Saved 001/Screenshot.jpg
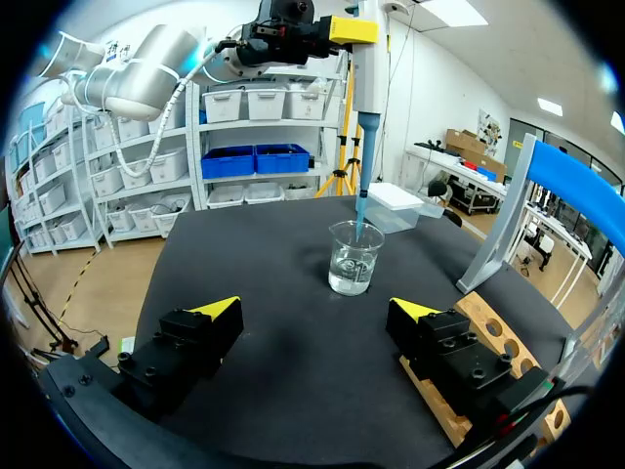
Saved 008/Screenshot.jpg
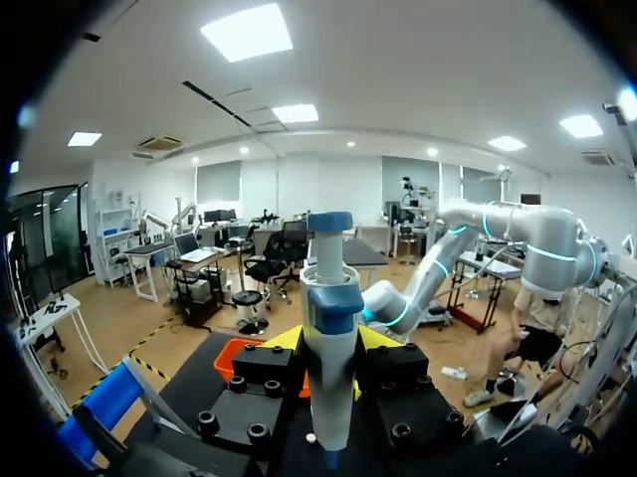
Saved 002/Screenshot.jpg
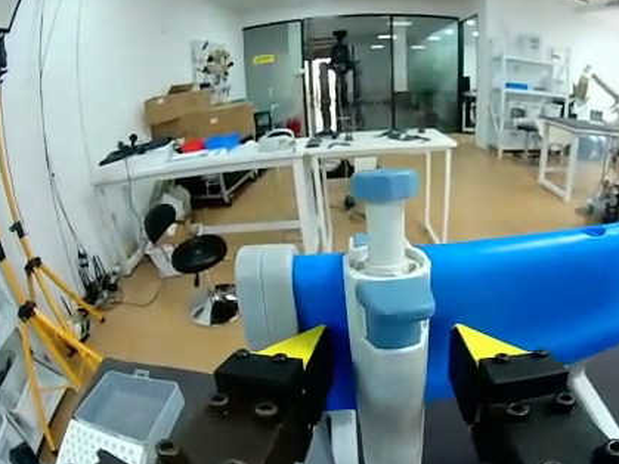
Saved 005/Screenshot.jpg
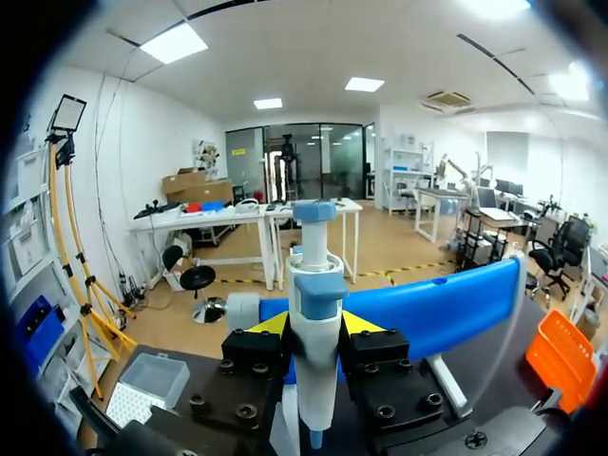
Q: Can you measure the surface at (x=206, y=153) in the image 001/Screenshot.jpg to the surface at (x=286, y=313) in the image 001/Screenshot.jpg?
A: 6.2ft
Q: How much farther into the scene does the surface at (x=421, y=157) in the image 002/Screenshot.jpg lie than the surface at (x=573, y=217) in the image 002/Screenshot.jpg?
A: 6.5ft
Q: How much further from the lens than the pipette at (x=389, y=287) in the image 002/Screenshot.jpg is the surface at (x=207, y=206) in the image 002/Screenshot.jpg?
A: 10.3ft
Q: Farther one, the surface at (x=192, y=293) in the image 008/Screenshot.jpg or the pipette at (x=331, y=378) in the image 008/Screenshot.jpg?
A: the surface at (x=192, y=293) in the image 008/Screenshot.jpg
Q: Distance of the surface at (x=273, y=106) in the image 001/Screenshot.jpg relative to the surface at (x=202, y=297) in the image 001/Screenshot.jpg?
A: 4.6ft
